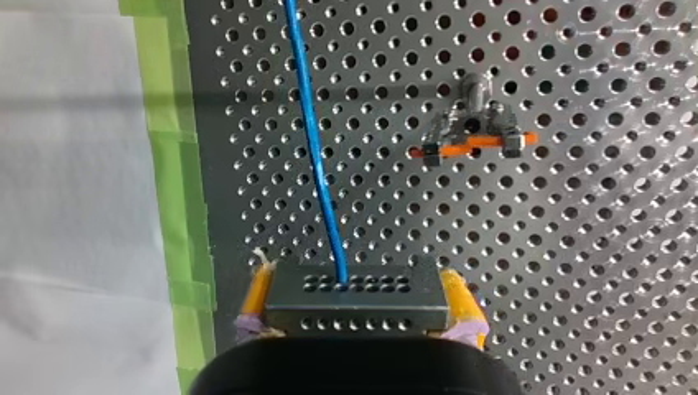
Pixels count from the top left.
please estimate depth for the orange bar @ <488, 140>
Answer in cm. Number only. 16
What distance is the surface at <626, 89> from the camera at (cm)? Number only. 29
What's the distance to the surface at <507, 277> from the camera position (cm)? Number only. 35
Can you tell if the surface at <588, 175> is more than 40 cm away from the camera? no
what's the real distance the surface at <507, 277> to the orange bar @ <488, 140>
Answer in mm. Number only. 209
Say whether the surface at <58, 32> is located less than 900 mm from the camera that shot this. yes
